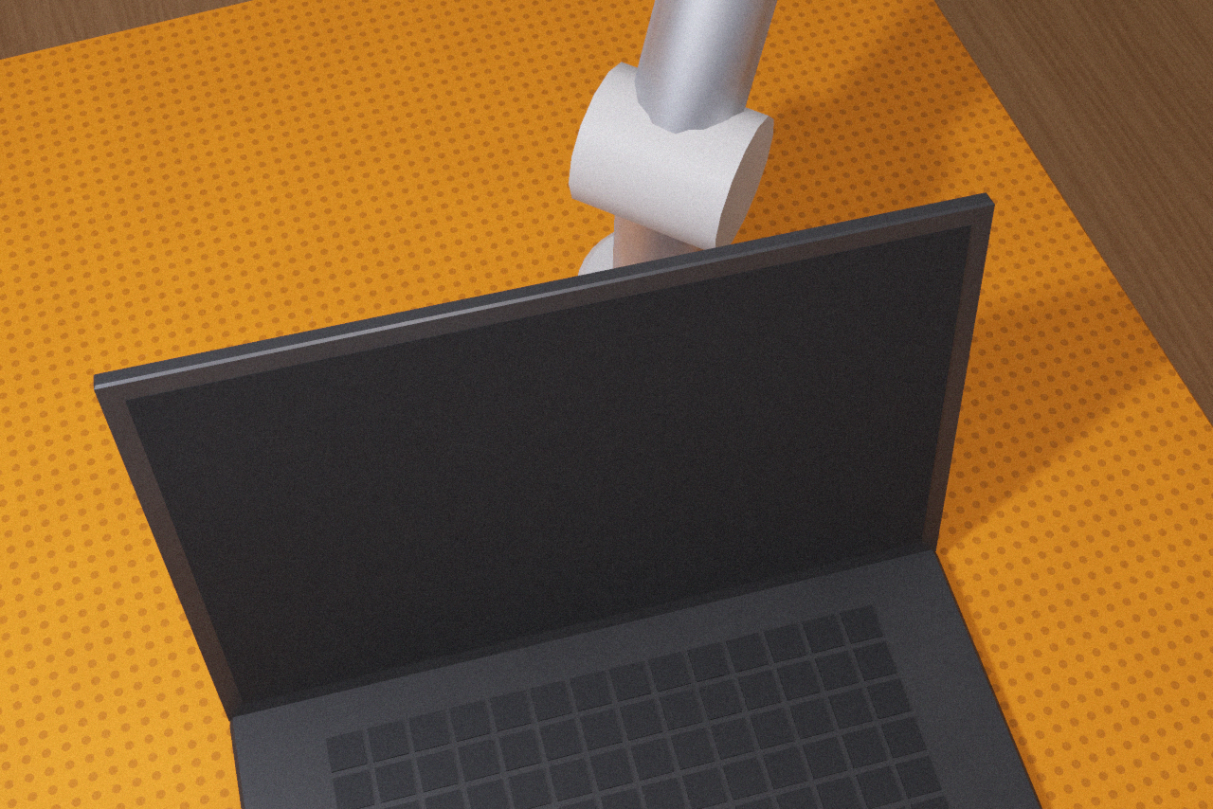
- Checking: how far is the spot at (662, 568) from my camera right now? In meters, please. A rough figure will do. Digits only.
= 0.69
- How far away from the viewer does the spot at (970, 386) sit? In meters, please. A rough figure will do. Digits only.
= 0.79
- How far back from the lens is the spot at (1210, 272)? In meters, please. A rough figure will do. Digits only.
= 1.77
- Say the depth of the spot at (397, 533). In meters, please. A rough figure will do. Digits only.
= 0.62
